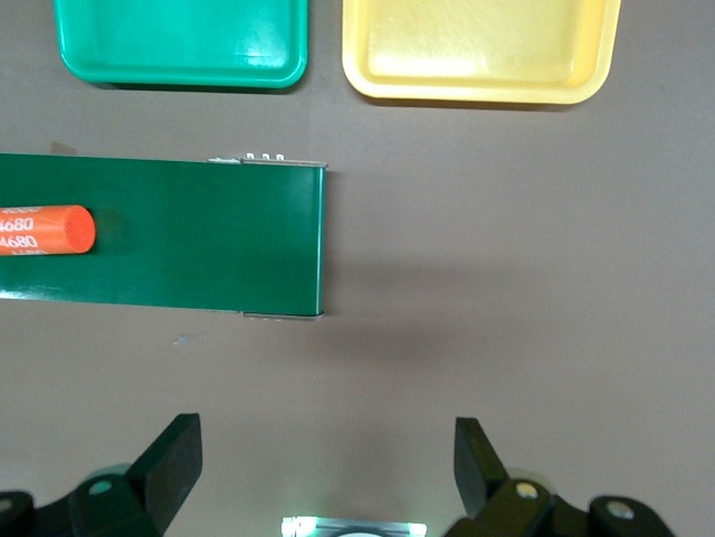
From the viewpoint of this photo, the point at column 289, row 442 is 56.4 cm away.
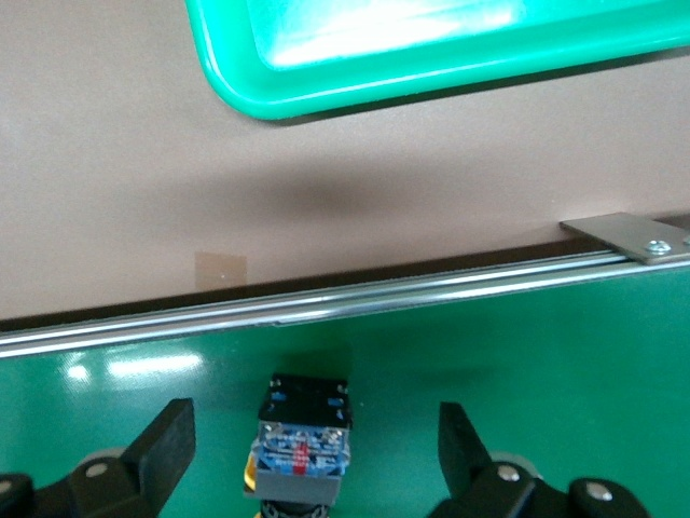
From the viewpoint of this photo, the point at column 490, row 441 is 21.2 cm away.
